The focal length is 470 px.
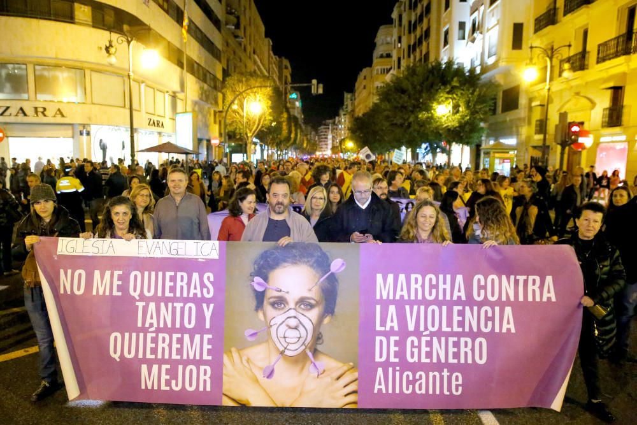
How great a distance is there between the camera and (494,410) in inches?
160

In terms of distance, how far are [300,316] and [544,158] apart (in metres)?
20.8

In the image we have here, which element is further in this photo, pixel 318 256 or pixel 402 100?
pixel 402 100

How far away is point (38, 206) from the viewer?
4277mm

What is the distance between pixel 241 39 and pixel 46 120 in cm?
4606

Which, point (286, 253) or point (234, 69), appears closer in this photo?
point (286, 253)

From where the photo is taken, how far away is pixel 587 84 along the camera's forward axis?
24.6 meters

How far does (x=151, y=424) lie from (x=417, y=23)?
66351mm

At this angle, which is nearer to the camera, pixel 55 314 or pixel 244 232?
pixel 55 314

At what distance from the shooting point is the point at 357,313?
381 cm

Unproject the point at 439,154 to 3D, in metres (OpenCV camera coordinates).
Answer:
(13.04, -6.26, 50.69)

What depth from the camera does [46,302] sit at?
13.0ft

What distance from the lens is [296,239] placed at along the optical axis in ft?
15.3

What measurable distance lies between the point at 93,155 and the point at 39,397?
1042 inches

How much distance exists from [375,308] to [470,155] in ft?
135

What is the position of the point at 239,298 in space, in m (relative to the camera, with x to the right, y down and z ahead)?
(-0.65, 0.71, 3.85)

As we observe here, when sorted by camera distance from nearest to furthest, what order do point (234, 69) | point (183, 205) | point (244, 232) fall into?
point (244, 232), point (183, 205), point (234, 69)

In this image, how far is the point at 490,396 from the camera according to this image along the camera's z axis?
3.79 m

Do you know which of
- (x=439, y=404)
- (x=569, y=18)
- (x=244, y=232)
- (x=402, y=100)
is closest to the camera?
(x=439, y=404)

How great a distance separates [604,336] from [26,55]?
29.0 m

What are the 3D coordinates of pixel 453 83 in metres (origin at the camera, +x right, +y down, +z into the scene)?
(10.02, -9.53, 34.75)

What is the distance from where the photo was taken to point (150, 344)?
3850mm

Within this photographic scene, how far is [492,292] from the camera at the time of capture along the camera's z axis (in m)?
3.82
